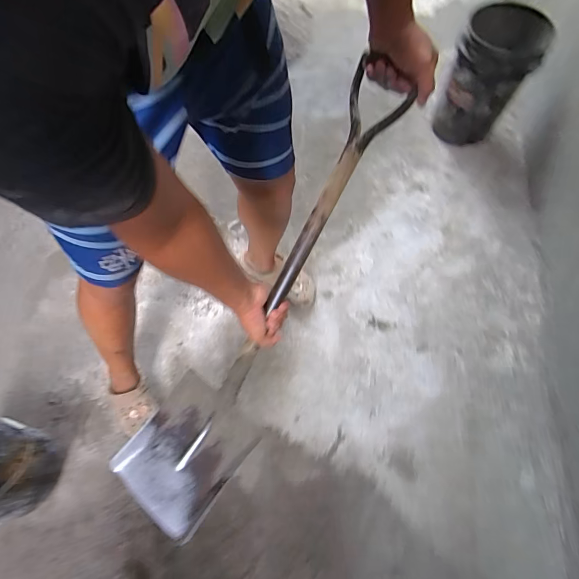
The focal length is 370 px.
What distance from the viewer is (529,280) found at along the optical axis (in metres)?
1.281

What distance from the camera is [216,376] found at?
3.766ft

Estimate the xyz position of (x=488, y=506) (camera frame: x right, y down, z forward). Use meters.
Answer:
(0.558, 0.616, 1.027)

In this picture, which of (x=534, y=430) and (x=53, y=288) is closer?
(x=534, y=430)

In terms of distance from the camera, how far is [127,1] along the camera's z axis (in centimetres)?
18.4

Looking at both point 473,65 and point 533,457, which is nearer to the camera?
point 533,457

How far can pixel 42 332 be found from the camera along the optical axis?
1.199m

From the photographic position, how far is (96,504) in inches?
37.07

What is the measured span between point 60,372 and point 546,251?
1.658 meters

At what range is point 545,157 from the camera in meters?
1.389

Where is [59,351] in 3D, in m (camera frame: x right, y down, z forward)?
(-0.771, 0.212, 1.177)

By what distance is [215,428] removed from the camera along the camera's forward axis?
765 mm

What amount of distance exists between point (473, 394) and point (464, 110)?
1027 millimetres

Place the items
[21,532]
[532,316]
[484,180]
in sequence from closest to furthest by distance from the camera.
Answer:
[21,532] → [532,316] → [484,180]

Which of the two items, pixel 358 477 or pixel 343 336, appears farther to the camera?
pixel 343 336

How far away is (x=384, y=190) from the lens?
4.749 ft

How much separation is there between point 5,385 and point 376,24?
137.6cm

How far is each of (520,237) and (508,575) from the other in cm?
103.3

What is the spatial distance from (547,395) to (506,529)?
15.98 inches

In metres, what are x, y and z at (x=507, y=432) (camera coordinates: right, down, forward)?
(0.653, 0.433, 1.109)

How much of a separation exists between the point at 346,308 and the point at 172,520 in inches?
32.01

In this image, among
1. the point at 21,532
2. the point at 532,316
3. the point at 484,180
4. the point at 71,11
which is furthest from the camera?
the point at 484,180

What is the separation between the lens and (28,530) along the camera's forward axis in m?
0.964
